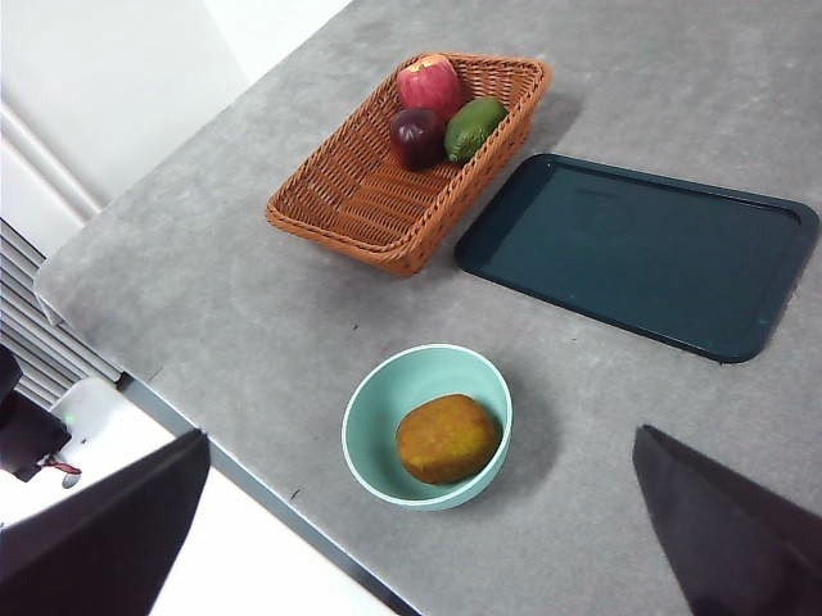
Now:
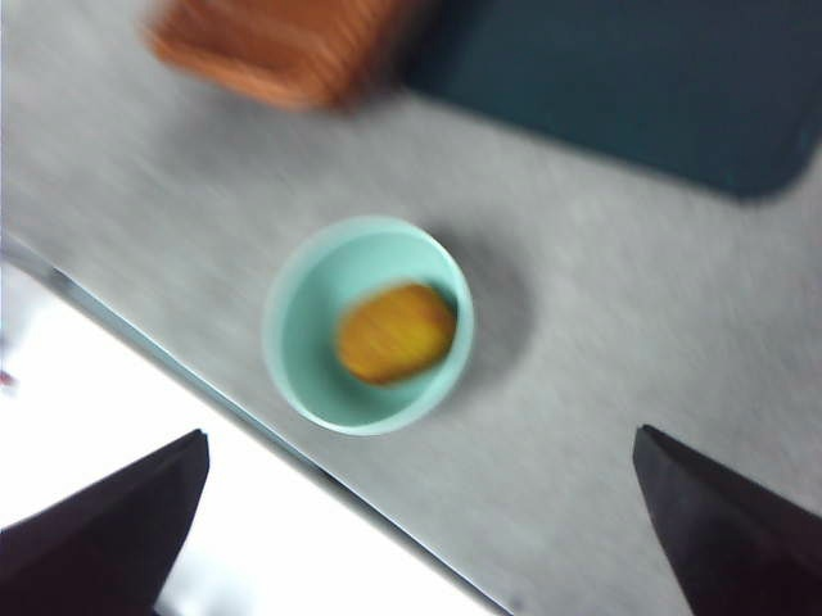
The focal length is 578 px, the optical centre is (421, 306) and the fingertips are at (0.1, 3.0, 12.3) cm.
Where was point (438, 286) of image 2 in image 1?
[485, 400]
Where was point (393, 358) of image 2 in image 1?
[445, 450]
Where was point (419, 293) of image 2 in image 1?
[470, 403]
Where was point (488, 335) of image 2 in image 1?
[521, 453]
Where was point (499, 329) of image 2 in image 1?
[531, 448]
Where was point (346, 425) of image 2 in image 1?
[391, 496]
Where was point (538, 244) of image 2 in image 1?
[563, 383]
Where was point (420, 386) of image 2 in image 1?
[461, 486]
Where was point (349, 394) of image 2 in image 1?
[398, 484]
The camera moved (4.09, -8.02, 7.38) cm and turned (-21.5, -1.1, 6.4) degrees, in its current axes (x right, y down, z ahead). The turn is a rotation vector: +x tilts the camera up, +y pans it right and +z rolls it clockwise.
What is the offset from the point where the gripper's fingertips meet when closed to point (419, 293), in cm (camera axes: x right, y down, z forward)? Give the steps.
In image 1: (470, 403)
Lens distortion: small
Without the rotation = (470, 403) rotated by (21.5, 1.1, -6.4) degrees = (480, 177)
Disparity in y = 177 - 293 = -116 px
Pixels from centre = 177 - 306 = -129 px
Depth = (focal length * move down - pixels from centre * move ahead) / disparity = (578 * (-8.02) - (-129) * 7.38) / (-116) = (-4635.56 - (-952.02)) / (-116) = -3683.54 / (-116) = 31.8 cm
Right of the camera = (x - centre x) * depth / focal length = (419 - 421) * 31.8 / 578 = -0.1 cm
Down from the camera = (y - centre y) * depth / focal length = (293 - 306) * 31.8 / 578 = -0.7 cm
Offset = (right, down, depth) - fingertips = (-0.1, -0.7, 31.8) - (0.1, 3.0, 12.3) = (-0.2, -3.7, 19.5) cm
Would closing now pinch that exact spot? no
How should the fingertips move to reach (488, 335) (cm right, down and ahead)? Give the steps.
In image 1: (521, 453)
Lens distortion: small
Without the rotation = (521, 453) rotated by (21.5, 1.1, -6.4) degrees = (534, 221)
Disparity in y = 221 - 335 = -114 px
Pixels from centre = 221 - 306 = -85 px
Depth = (focal length * move down - pixels from centre * move ahead) / disparity = (578 * (-8.02) - (-85) * 7.38) / (-114) = (-4635.56 - (-627.3)) / (-114) = -4008.26 / (-114) = 35.2 cm
Right of the camera = (x - centre x) * depth / focal length = (488 - 421) * 35.2 / 578 = 4.1 cm
Down from the camera = (y - centre y) * depth / focal length = (335 - 306) * 35.2 / 578 = 1.8 cm
Offset = (right, down, depth) - fingertips = (4.1, 1.8, 35.2) - (0.1, 3.0, 12.3) = (4.0, -1.2, 22.9) cm
Would closing now pinch that exact spot? no
